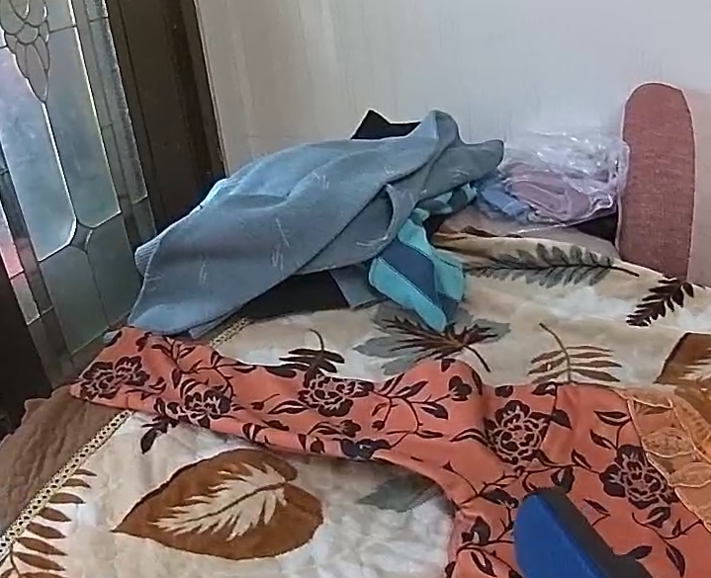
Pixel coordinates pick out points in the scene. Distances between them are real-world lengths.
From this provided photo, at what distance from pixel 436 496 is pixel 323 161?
447 millimetres

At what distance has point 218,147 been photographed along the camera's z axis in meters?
1.301

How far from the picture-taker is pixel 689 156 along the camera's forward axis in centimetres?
72.7

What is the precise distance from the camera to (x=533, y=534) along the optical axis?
4.27 inches

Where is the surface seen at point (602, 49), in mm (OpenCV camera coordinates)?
(444, -412, 940)

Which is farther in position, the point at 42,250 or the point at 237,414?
the point at 42,250

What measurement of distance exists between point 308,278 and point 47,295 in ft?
1.753

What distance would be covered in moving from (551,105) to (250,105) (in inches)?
25.97

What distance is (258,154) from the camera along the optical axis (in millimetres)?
1362

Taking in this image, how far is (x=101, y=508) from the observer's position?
1.433 ft

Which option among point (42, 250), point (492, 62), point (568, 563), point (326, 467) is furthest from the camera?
point (492, 62)

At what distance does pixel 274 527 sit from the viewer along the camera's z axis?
0.426 meters

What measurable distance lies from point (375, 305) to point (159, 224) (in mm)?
667

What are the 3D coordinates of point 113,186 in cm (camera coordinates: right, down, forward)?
(-44.8, -19.7, 106.1)

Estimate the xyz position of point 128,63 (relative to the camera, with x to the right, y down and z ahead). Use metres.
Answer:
(-0.414, -0.432, 1.030)

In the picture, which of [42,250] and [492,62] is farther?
[492,62]

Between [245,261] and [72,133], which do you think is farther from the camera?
[72,133]

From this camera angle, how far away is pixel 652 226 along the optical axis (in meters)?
0.759

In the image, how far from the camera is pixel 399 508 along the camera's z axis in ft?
1.446

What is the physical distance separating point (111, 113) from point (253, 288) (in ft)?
1.934

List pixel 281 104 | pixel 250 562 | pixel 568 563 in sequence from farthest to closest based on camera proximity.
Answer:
pixel 281 104 → pixel 250 562 → pixel 568 563

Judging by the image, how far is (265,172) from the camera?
76.2 cm

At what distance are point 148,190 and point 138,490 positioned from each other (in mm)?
818
